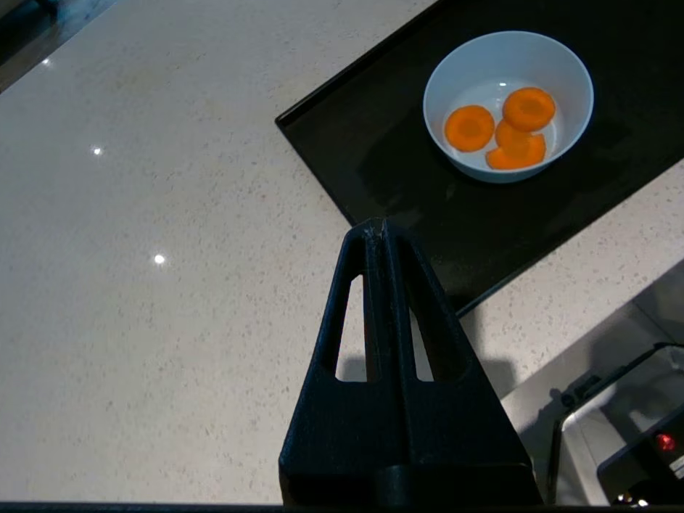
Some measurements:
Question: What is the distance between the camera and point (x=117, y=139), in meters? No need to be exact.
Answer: Its depth is about 0.50 m.

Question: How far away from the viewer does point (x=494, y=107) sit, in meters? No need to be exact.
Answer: Roughly 0.40 m.

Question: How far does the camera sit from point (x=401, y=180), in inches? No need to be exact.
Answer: 16 in.

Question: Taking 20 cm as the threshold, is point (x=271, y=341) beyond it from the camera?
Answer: yes

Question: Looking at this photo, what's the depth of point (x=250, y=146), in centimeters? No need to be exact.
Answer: Approximately 46 cm.

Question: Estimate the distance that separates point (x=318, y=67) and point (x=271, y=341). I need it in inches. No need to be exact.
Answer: My estimate is 11 in.

